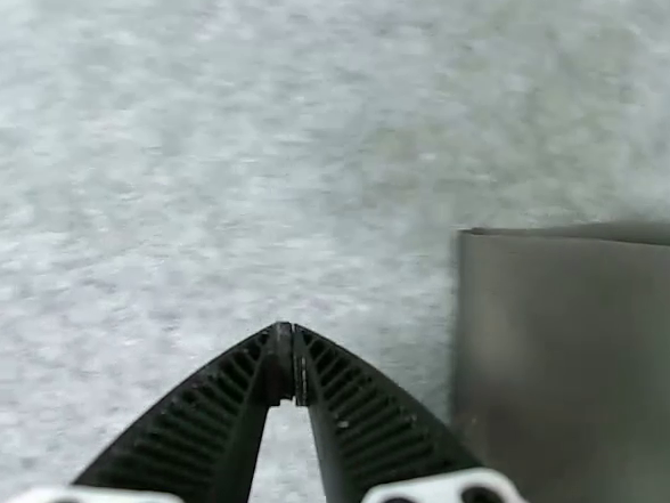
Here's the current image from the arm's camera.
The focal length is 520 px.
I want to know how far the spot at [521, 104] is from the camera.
I'd say 16.4 cm.
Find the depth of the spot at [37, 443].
Close to 17.7 cm.
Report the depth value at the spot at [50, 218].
It's about 16.4 cm away.
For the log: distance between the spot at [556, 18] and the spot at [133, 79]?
That's roughly 13.0 cm.
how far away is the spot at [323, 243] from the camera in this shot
16.9 cm.
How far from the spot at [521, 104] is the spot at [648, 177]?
I get 4.7 cm.
